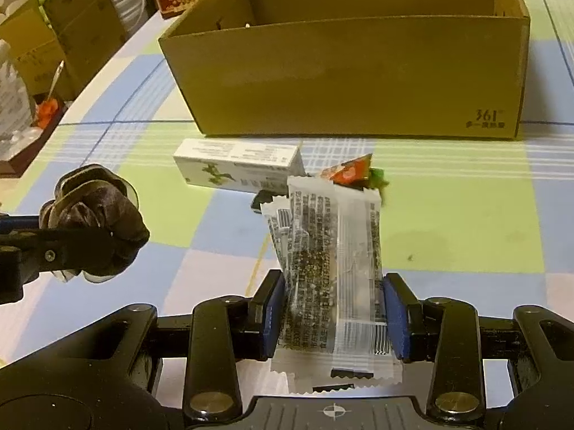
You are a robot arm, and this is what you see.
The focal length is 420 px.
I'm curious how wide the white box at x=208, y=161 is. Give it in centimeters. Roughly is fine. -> The white box at x=208, y=161: about 5cm.
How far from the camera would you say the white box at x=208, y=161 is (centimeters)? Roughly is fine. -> Maybe 38cm.
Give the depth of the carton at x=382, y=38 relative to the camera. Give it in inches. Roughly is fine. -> Roughly 13in from the viewpoint.
